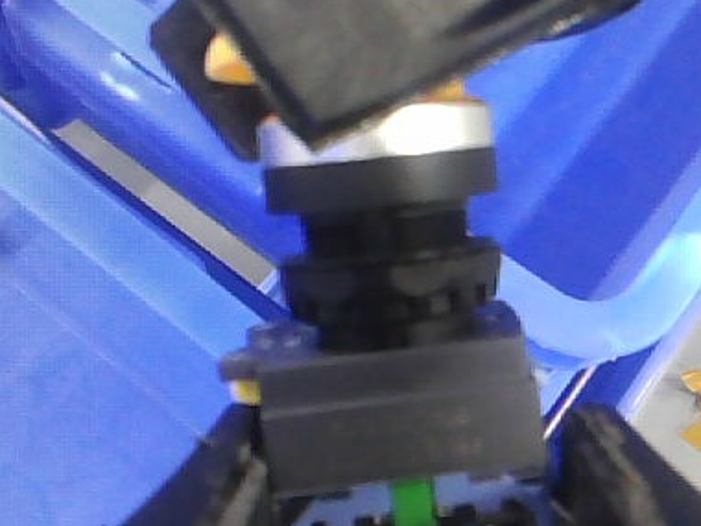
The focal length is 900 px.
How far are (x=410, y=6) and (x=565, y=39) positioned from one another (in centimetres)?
40.2

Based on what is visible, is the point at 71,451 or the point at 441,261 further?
the point at 71,451

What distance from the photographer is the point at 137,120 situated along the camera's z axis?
0.908ft

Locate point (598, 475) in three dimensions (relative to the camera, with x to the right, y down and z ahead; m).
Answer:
(0.027, 0.023, 0.097)

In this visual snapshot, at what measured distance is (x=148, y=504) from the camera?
9.2 centimetres

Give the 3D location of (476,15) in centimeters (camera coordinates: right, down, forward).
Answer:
(1.3, -2.4, 8.9)

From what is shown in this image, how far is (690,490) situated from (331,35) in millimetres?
58

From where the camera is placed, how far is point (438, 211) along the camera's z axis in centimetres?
10.8

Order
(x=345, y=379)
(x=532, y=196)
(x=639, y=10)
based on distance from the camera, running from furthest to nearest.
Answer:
(x=639, y=10)
(x=532, y=196)
(x=345, y=379)

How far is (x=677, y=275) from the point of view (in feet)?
0.784

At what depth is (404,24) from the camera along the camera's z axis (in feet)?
0.290

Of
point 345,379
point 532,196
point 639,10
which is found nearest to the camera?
point 345,379

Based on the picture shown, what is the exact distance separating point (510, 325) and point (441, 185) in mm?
19

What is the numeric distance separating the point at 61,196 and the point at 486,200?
0.232m

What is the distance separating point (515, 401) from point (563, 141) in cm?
35.7

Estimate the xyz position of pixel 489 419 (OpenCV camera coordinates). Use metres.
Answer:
(0.016, 0.018, 0.103)

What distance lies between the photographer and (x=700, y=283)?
23.9 cm

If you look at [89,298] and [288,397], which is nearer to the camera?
[288,397]

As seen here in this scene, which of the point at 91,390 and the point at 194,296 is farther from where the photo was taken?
the point at 91,390

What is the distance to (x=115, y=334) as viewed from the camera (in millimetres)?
386

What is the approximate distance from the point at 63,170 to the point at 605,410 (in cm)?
18.0

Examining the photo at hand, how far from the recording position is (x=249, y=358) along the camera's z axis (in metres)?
0.109

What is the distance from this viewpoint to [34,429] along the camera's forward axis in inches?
14.76
